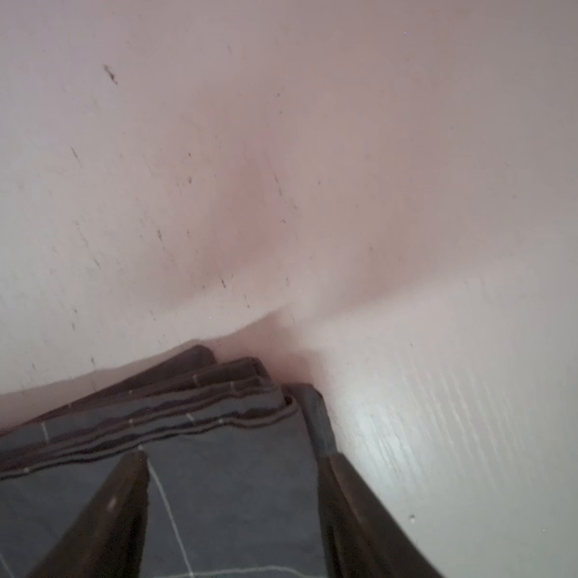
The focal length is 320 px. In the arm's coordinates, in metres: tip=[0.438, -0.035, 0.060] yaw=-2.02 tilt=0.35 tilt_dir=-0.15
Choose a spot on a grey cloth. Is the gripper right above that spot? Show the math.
Grey cloth: at (228, 438)
Where the gripper would land: (255, 410)
Error right in the image ≈ -0.011 m
Error up in the image ≈ -0.012 m
Image right, in the arm's axes = (cos(yaw), sin(yaw)) = (cos(-2.02), sin(-2.02)) = (-0.434, -0.901)
Image up, in the arm's axes = (-sin(yaw), cos(yaw)) = (0.901, -0.434)
Move = error right × image right + error up × image up = -0.011 × (-0.434, -0.901) + (-0.012) × (0.901, -0.434) = (-0.006, 0.015) m
New position = tip + move = (0.438, -0.035) + (-0.006, 0.015) = (0.432, -0.020) m
Length of the move = √((-0.006)² + 0.015²) = 0.016 m
Lined up (within 0.02 m)? 0.016 < 0.02, so yes
